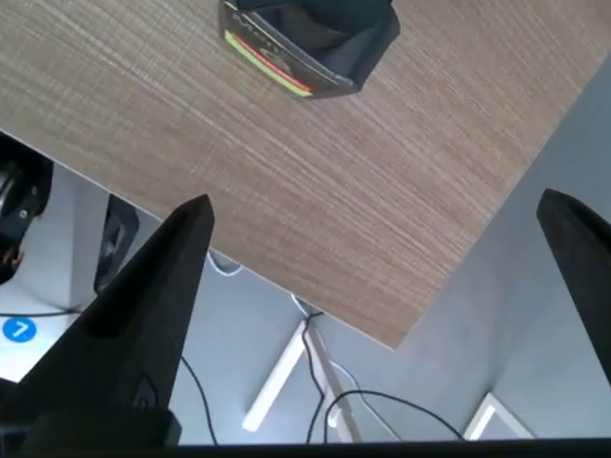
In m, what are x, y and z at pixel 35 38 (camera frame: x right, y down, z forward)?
(-0.137, -0.097, 0.222)

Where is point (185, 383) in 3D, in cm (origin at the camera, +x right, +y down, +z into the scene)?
(-32.3, 42.2, 116.3)

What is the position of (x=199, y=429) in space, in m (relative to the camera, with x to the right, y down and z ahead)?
(-0.297, 0.569, 1.204)

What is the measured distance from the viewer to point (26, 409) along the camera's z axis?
2.57 inches

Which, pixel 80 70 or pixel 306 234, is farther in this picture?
pixel 306 234

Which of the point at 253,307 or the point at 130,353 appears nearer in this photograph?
the point at 130,353

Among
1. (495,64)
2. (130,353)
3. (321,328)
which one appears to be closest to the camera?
(130,353)

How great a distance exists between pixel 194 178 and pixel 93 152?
55mm

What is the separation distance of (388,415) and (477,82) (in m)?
1.196

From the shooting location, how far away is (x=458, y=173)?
294 mm

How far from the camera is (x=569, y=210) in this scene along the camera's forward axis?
101 millimetres

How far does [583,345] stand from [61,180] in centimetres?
155.0

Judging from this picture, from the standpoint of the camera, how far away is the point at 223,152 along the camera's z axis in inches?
10.06

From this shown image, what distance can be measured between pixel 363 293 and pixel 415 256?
0.048 m

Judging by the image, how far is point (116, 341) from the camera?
78 mm

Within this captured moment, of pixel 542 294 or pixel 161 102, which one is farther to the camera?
pixel 542 294

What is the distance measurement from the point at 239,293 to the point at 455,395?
75.1 cm

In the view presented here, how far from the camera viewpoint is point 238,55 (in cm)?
24.2

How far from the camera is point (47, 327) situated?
0.779 metres

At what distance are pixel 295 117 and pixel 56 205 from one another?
68.5cm

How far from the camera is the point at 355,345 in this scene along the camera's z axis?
3.831ft

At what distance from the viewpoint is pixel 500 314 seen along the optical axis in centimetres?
123.8

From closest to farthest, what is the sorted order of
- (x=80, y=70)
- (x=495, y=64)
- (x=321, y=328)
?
(x=80, y=70) → (x=495, y=64) → (x=321, y=328)
